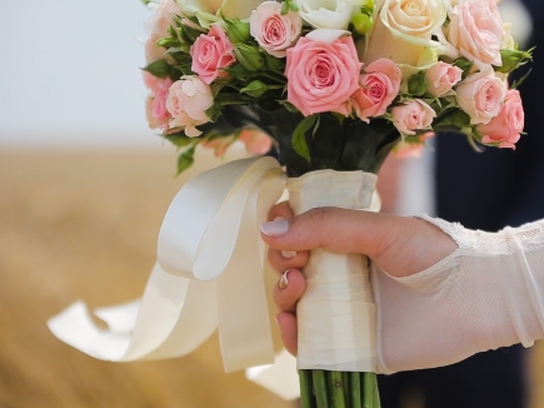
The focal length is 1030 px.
Give me the depth of the cream rose at 189,104.
Options: 26.1 centimetres | 50.1 centimetres
=> 50.1 centimetres
Not the pixel distance, the real one: how far is the pink rose at 323,73 from the bouquet stem wrap at 335,280?
Options: 3.5 centimetres | 21.7 centimetres | 11.8 centimetres | 6.4 centimetres
=> 11.8 centimetres
how far away is the pink rose at 323,73 from the camera in this shot
Options: 89.2 centimetres | 48.0 centimetres
=> 48.0 centimetres
